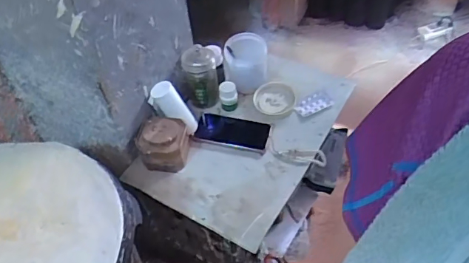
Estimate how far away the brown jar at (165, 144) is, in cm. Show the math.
Edge pixels: (162, 117), (162, 171)
Real size across the view ≈ 11.7 cm
Apparent size = 171 - 117 = 54 px
Focal length ≈ 470 px
Distance from the camera = focal length × real size / apparent size = 470 × 11.7 / 54 = 101.8 cm
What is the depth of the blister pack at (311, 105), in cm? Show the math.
Edge pixels: (296, 111), (330, 96)
Real size across the view ≈ 8.7 cm
Apparent size = √((330 - 296)² + (111 - 96)²) = 37 px
Distance from the camera = focal length × real size / apparent size = 470 × 8.7 / 37 = 110.5 cm
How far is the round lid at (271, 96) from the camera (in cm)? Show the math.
Edge pixels: (252, 98), (295, 98)
Real size across the view ≈ 10.1 cm
Apparent size = 295 - 252 = 43 px
Distance from the camera = focal length × real size / apparent size = 470 × 10.1 / 43 = 110.4 cm
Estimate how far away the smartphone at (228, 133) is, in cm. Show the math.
Edge pixels: (198, 125), (268, 138)
Real size across the view ≈ 16.3 cm
Apparent size = √((268 - 198)² + (138 - 125)²) = 71 px
Distance from the camera = focal length × real size / apparent size = 470 × 16.3 / 71 = 107.9 cm
